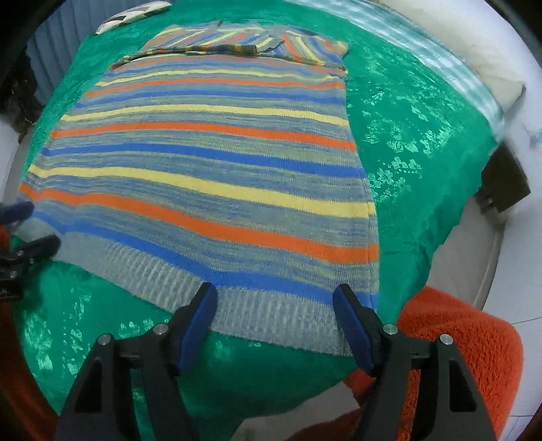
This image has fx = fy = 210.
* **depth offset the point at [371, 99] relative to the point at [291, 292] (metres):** 0.086
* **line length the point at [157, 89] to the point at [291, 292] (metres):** 0.244
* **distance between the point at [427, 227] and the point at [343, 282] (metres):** 0.087
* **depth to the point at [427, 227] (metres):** 0.125
